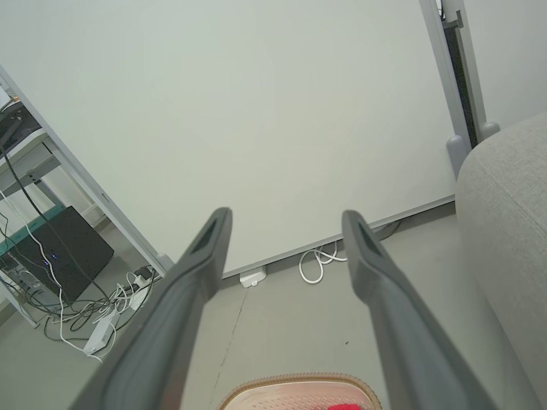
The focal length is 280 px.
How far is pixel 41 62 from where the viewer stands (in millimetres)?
707

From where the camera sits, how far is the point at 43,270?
1.66 m

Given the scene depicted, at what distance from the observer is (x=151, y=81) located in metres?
0.69

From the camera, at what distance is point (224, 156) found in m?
0.77

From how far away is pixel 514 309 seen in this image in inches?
11.83

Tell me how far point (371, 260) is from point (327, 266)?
32.53 inches

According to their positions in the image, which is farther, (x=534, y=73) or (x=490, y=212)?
(x=534, y=73)

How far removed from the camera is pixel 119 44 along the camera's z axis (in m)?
0.66

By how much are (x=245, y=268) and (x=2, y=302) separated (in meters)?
2.45

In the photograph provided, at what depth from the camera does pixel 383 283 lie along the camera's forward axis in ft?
0.24

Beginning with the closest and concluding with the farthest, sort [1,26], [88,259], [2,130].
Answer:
[1,26], [2,130], [88,259]

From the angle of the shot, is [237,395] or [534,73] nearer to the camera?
[237,395]

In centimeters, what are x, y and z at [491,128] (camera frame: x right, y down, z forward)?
(52.1, -18.2, 62.7)

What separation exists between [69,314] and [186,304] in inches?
78.63

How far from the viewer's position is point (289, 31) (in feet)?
1.95

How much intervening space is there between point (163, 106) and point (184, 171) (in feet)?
0.60

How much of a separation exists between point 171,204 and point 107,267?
5.124 ft

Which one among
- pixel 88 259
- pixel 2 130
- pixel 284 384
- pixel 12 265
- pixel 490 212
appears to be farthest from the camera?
pixel 88 259

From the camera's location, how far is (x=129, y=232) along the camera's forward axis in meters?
0.97

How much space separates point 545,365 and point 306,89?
2.034ft

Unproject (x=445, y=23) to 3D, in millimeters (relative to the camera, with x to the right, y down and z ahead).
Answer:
(358, -380, 545)

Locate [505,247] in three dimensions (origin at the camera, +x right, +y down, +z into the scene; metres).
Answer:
(0.264, 0.049, 0.298)
